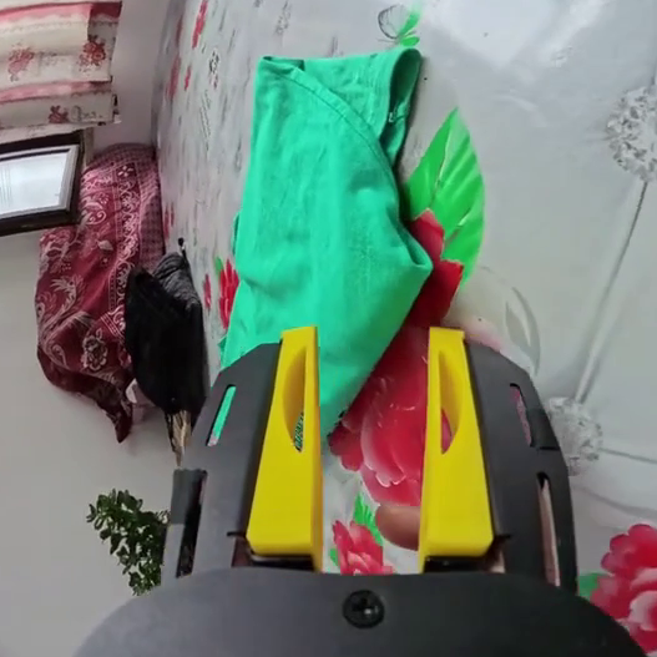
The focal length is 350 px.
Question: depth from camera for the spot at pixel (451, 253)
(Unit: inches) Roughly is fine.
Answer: about 7 inches

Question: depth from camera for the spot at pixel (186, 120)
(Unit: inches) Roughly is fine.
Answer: about 35 inches

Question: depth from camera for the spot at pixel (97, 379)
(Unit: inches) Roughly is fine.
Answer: about 61 inches

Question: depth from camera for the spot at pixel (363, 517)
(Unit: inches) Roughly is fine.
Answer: about 11 inches

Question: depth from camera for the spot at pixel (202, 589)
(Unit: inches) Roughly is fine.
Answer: about 2 inches

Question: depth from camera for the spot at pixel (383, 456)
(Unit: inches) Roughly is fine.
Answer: about 10 inches

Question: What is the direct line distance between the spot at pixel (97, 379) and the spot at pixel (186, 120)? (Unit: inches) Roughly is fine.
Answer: about 51 inches

